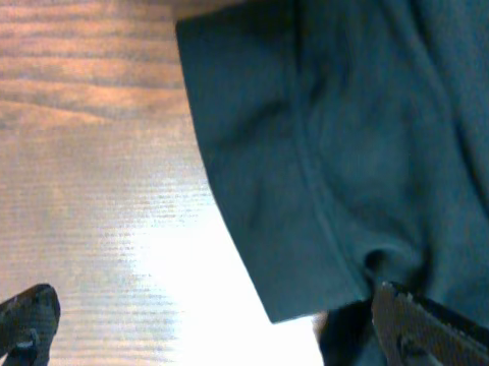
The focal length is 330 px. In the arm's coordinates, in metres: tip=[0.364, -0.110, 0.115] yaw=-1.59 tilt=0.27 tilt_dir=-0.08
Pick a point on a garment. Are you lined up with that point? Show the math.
Garment: at (365, 98)
Spot straight below the gripper: (212, 200)
Error right in the picture ≈ 0.093 m
Error up in the picture ≈ 0.066 m
Picture right, in the arm's axes = (cos(yaw), sin(yaw)) = (cos(-1.59), sin(-1.59)) = (-0.019, -1.000)
Picture up, in the arm's axes = (-sin(yaw), cos(yaw)) = (1.000, -0.019)
Move = error right × picture right + error up × picture up = 0.093 × (-0.019, -1.000) + 0.066 × (1.000, -0.019) = (0.064, -0.094) m
Goal = tip + move = (0.364, -0.110) + (0.064, -0.094) = (0.428, -0.204) m
Length of the move = √(0.064² + (-0.094)²) = 0.114 m
Lined up (within 0.02 m)? 0.114 ≥ 0.02, so no
